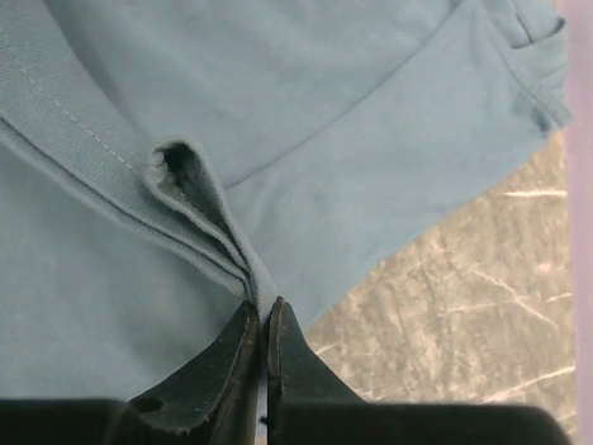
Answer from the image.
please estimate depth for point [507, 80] Somewhere near 30.5 centimetres.
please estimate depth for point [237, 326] Somewhere near 11.8 centimetres.
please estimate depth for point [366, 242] Somewhere near 27.3 centimetres.
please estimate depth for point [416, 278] Somewhere near 29.6 centimetres.
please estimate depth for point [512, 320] Somewhere near 34.9 centimetres.
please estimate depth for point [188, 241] Somewhere near 15.5 centimetres.
